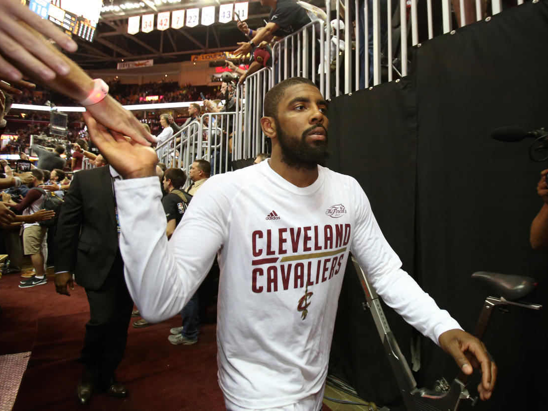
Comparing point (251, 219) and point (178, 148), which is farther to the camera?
point (178, 148)

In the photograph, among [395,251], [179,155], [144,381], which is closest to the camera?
[395,251]

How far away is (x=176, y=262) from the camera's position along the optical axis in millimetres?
1074

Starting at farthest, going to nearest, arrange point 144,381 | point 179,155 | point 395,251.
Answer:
point 179,155 > point 144,381 > point 395,251

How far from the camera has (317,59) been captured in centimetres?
444

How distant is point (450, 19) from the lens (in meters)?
2.46

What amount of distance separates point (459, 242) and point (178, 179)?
3708mm

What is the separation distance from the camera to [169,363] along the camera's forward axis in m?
3.62

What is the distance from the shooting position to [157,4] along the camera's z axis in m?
18.5

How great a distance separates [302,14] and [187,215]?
4168 mm

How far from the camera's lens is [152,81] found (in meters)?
32.2

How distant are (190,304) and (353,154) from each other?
266cm

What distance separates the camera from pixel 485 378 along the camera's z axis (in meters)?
1.19

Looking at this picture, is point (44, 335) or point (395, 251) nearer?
point (395, 251)

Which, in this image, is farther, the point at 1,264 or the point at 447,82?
the point at 1,264

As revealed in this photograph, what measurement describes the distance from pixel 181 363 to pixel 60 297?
12.1 feet

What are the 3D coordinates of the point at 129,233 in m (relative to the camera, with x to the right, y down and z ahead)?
(-0.41, 0.08, 0.93)

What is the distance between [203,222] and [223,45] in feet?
93.8

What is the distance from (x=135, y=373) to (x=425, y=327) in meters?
3.16

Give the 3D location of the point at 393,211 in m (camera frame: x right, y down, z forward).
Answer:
(0.99, 0.05, 2.75)

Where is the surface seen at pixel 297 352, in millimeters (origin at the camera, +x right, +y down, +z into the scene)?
(97, 622, 1390)

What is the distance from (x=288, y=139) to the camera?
1.67m

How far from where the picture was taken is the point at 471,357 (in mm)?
1287
